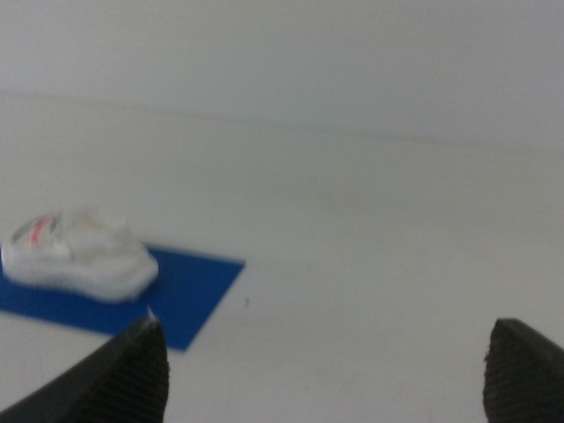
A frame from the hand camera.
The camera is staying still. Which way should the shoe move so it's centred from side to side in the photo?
right
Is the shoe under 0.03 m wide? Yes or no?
No
